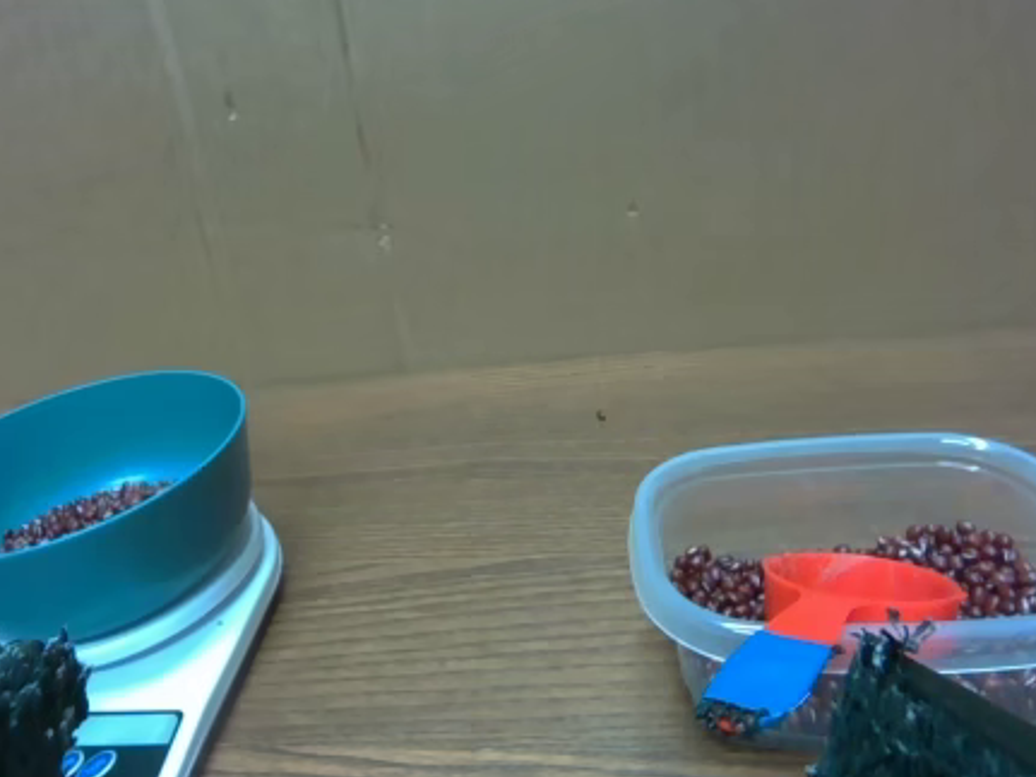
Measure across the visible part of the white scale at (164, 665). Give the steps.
Actual size ≈ 6.4 cm
Edge pixels: (93, 640), (227, 701)
Apparent size = √((227 − 93)² + (701 − 640)²) = 147 px
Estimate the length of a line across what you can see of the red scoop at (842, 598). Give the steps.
Actual size ≈ 6.4 cm
Edge pixels: (767, 598), (965, 598)
Apparent size = 965 − 767 = 198 px
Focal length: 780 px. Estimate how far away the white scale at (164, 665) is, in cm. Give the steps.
Distance = focal length × actual size / apparent size = 780 × 6.4 / 147 = 34.0 cm
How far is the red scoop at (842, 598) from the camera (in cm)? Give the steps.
Distance = focal length × actual size / apparent size = 780 × 6.4 / 198 = 25.2 cm
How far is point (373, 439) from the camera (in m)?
0.554
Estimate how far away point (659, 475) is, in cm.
32.4
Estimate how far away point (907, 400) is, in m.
0.492
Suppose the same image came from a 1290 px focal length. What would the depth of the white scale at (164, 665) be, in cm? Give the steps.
Distance = focal length × actual size / apparent size = 1290 × 6.4 / 147 = 56.2 cm
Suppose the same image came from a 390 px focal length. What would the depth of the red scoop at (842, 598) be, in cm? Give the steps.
Distance = focal length × actual size / apparent size = 390 × 6.4 / 198 = 12.6 cm
